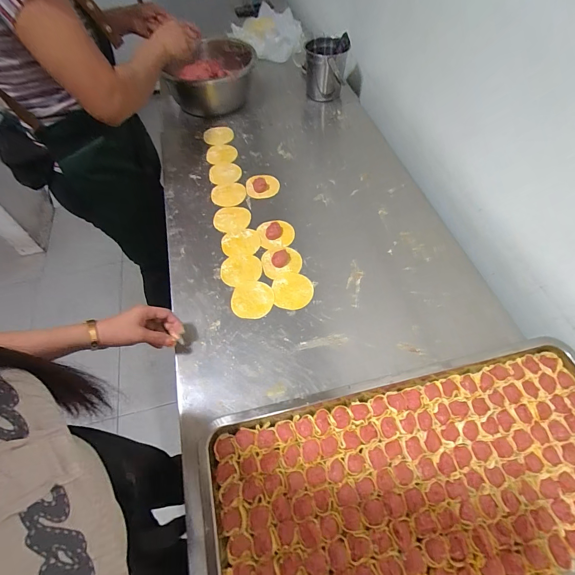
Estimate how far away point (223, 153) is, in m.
0.894
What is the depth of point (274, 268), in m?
0.681
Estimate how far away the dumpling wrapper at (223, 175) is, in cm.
85.6
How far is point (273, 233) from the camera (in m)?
0.720
